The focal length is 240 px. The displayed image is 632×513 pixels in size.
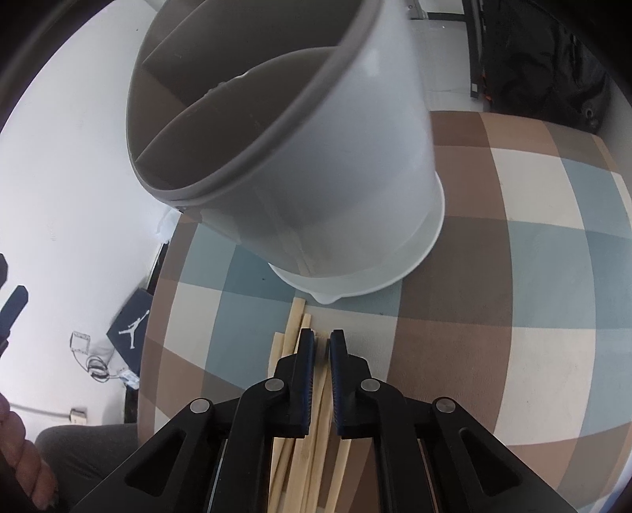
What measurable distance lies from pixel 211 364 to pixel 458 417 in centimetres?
15.2

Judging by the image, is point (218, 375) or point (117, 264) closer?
point (218, 375)

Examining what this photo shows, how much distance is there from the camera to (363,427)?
0.060 m

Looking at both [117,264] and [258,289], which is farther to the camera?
[117,264]

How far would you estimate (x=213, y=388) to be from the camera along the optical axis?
0.141 metres

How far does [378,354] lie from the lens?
11.2 cm

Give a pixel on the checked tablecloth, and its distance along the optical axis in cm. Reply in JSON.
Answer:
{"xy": [514, 237], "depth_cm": 10.0}

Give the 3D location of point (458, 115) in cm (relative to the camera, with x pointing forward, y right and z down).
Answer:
(13.6, 10.5, -12.2)

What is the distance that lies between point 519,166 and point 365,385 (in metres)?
0.159

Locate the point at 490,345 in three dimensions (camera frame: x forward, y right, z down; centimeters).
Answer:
(9.1, 7.9, 3.4)

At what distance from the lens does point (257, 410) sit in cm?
6.1

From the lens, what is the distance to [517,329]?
87mm

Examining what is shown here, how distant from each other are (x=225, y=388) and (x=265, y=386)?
0.285 ft

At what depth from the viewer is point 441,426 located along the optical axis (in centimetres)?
5.2

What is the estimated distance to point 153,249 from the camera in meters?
0.835

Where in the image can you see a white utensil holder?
[336,158]

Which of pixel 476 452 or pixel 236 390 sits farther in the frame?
pixel 236 390

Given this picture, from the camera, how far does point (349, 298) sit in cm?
12.7

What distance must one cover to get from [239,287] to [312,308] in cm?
5.8
